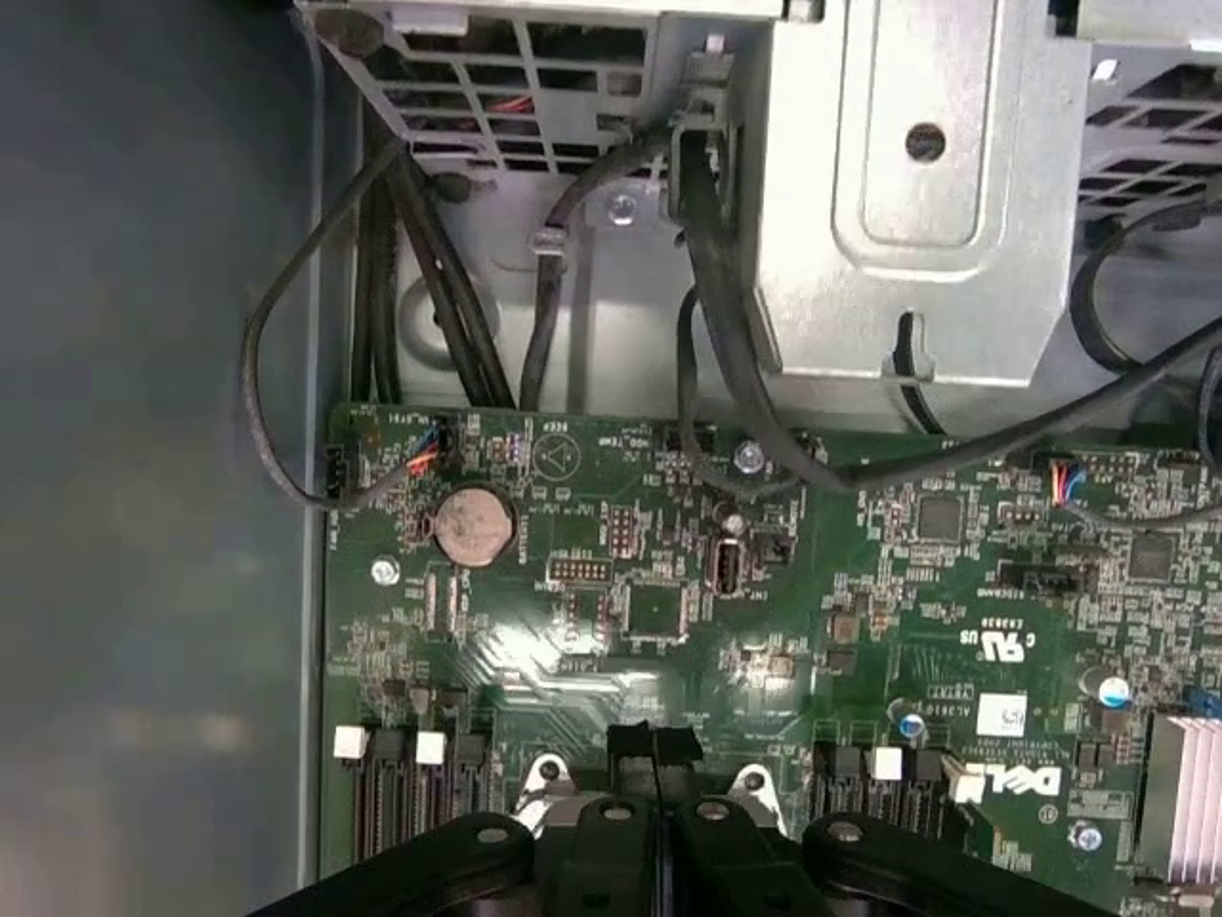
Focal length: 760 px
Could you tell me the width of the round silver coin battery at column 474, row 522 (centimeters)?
2.1 cm
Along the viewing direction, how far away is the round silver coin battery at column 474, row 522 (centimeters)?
19.8 cm
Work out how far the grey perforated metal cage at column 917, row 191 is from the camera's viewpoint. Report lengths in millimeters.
115 mm
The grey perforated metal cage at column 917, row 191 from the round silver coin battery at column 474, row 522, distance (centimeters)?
13.0 cm
